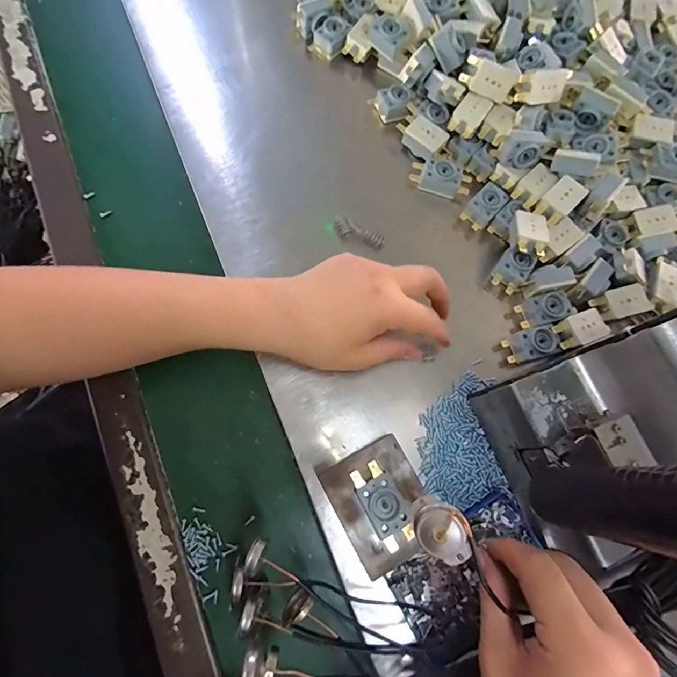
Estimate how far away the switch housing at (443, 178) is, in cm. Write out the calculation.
Endpoints: (410, 173), (469, 192)
Actual size ≈ 5.9 cm
Size in the image = √((469 − 410)² + (192 − 173)²) = 62 px
Focal length ≈ 410 px
Distance from the camera = focal length × actual size / size in the image = 410 × 5.9 / 62 = 39.0 cm
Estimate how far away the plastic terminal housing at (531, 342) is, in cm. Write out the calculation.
Endpoints: (503, 348), (557, 334)
Actual size ≈ 4.8 cm
Size in the image = √((557 − 503)² + (348 − 334)²) = 56 px
Distance from the camera = focal length × actual size / size in the image = 410 × 4.8 / 56 = 35.1 cm
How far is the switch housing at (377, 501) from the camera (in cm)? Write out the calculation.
Endpoints: (367, 463), (411, 541)
Actual size ≈ 6.3 cm
Size in the image = √((411 − 367)² + (541 − 463)²) = 90 px
Distance from the camera = focal length × actual size / size in the image = 410 × 6.3 / 90 = 28.7 cm
